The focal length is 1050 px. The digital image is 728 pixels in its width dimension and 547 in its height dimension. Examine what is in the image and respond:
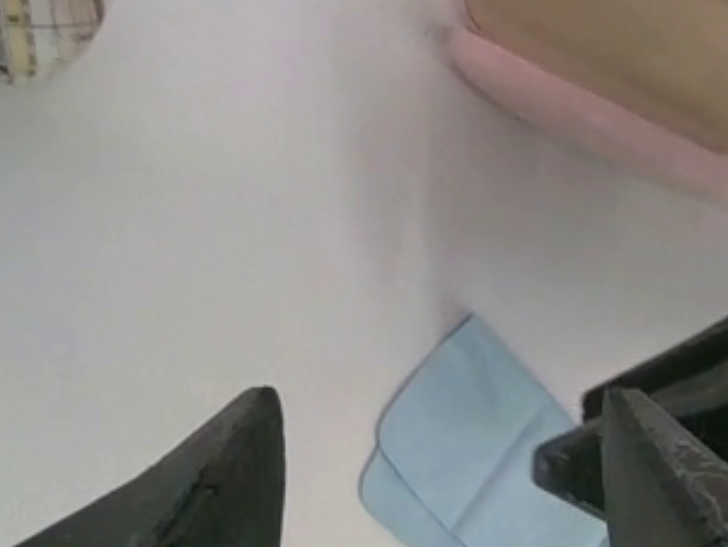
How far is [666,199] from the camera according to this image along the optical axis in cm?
40.8

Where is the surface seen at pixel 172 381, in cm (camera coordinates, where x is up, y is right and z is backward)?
(-2.9, -5.0, -28.5)

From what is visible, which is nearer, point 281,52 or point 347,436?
point 347,436

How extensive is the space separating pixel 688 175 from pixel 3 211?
0.702 ft

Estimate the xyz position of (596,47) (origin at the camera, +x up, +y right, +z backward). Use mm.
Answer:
(84, 87, -384)

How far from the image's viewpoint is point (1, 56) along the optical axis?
0.26 meters

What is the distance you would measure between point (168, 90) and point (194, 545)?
22.6 cm

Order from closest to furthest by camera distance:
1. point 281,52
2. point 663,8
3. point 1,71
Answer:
point 1,71, point 281,52, point 663,8

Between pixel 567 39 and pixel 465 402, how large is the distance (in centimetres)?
14.2

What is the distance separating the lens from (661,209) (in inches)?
15.96

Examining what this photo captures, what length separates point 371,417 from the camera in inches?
12.33

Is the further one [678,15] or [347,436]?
[678,15]

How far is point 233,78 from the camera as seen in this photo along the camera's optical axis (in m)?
0.32

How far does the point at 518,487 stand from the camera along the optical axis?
333mm

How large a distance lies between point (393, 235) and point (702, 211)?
0.505 ft

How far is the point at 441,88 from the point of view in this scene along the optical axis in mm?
362

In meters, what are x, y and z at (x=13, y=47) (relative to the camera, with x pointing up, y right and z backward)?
(0.054, -0.083, -0.259)

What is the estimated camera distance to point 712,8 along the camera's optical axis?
39.0 centimetres

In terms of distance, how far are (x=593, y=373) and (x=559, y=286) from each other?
3.3 centimetres

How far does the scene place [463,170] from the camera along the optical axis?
1.170 ft

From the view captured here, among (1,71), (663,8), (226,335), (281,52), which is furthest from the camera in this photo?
(663,8)

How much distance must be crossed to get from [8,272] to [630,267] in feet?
0.73
